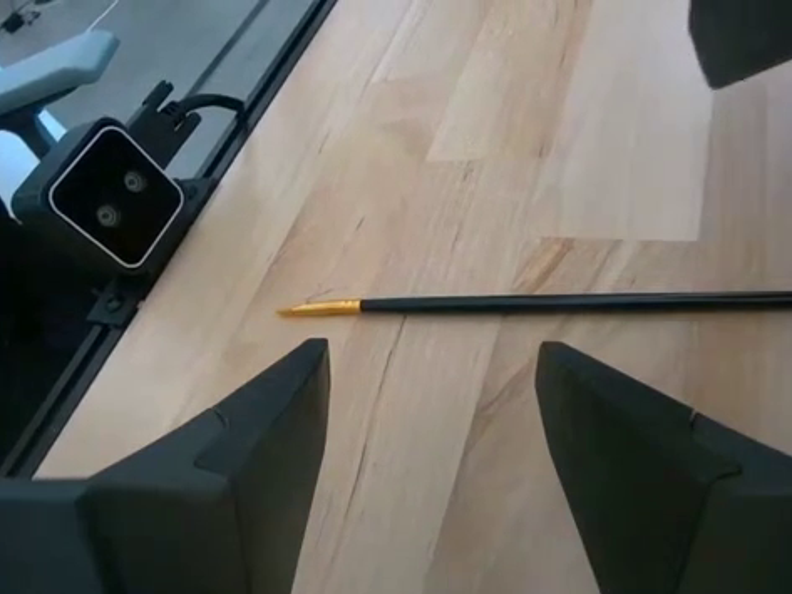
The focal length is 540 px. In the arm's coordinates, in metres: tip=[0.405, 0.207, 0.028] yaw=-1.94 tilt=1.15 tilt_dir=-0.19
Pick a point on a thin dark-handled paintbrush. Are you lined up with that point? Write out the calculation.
Thin dark-handled paintbrush: pixel (757, 300)
Where the gripper would land, going straight down: (482, 461)
Error right in the image ≈ 0.070 m
Error up in the image ≈ 0.025 m
Image right, in the arm's axes = (cos(yaw), sin(yaw)) = (cos(-1.94), sin(-1.94)) = (-0.361, -0.933)
Image up, in the arm's axes = (-sin(yaw), cos(yaw)) = (0.933, -0.361)
Move = error right × image right + error up × image up = 0.070 × (-0.361, -0.933) + 0.025 × (0.933, -0.361) = (-0.002, -0.074) m
New position = tip + move = (0.405, 0.207) + (-0.002, -0.074) = (0.403, 0.133) m
Length of the move = √((-0.002)² + (-0.074)²) = 0.074 m
Lined up (within 0.02 m)? 0.074 ≥ 0.02, so no
